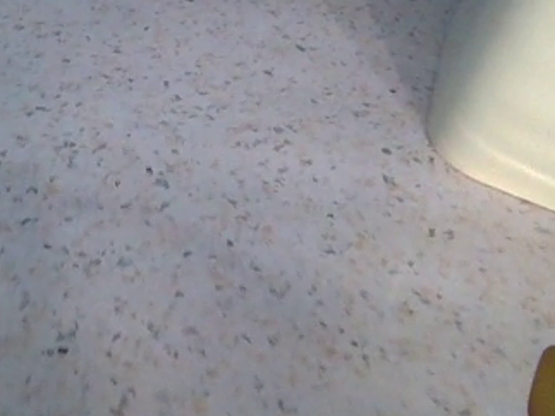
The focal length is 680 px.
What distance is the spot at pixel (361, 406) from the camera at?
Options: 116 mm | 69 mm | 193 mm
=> 193 mm
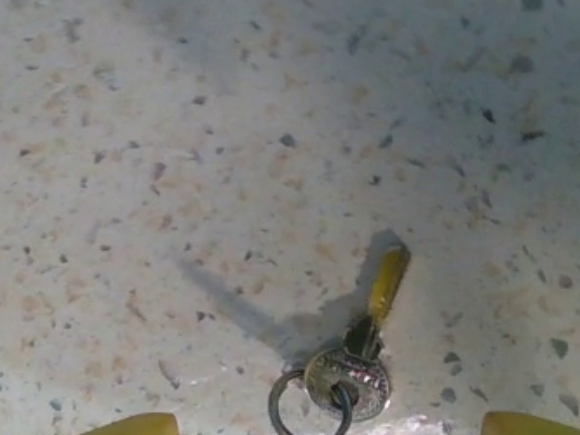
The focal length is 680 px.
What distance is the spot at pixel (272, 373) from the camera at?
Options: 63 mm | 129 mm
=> 129 mm
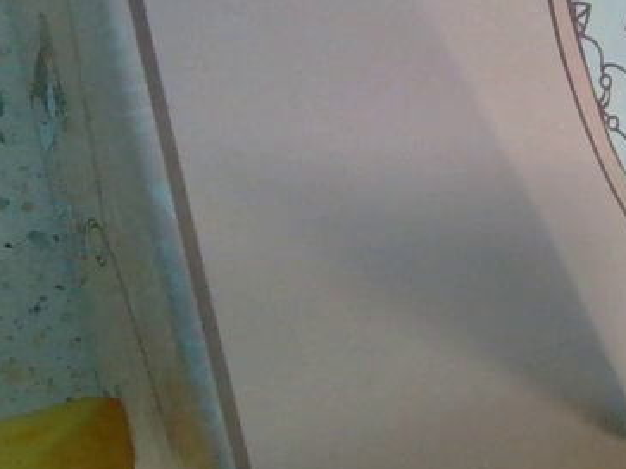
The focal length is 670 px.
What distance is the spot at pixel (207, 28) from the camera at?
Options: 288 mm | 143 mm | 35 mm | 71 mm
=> 71 mm
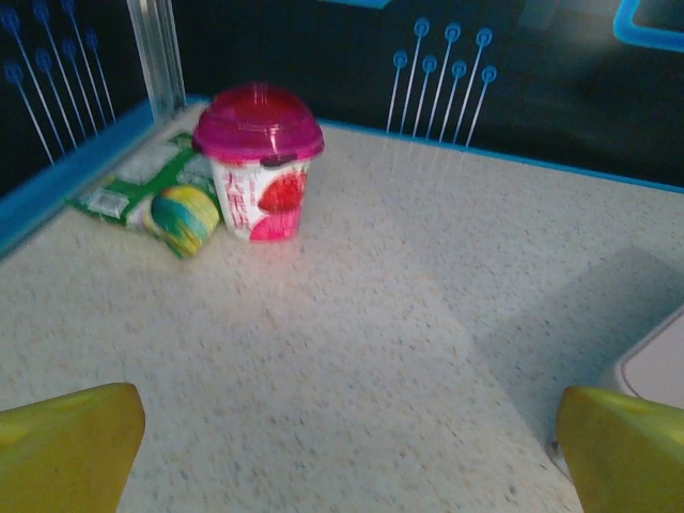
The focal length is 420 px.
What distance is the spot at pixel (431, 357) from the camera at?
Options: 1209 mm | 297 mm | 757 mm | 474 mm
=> 297 mm
